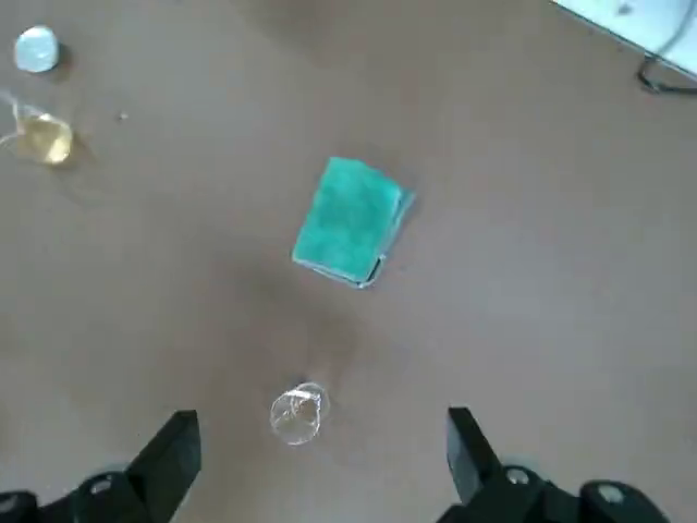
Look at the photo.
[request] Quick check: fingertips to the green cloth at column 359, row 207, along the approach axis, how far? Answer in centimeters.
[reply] 39
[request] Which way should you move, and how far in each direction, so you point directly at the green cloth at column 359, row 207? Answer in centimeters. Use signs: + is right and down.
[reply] [2, -8]
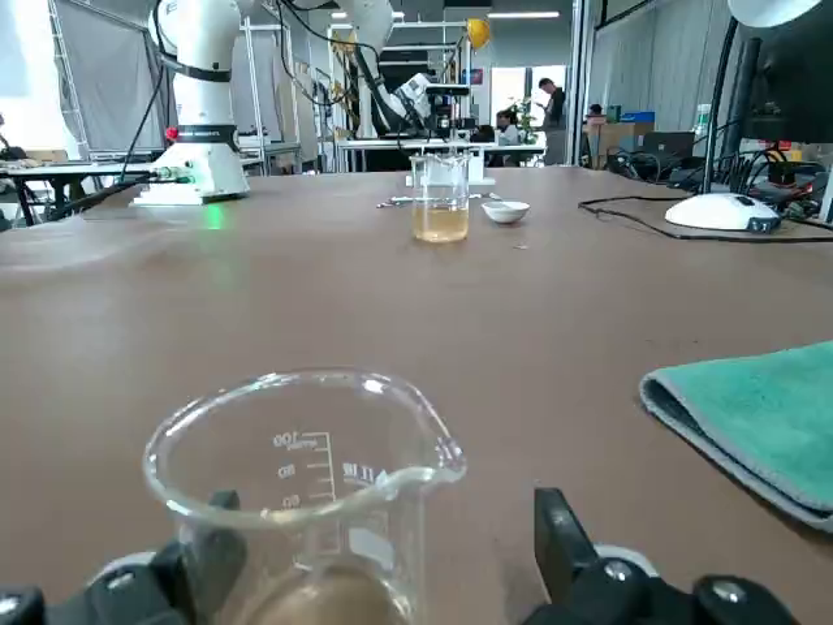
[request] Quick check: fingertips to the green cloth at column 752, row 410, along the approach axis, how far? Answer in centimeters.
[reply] 7
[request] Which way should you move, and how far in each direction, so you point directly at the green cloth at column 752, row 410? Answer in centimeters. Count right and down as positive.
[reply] [16, 0]
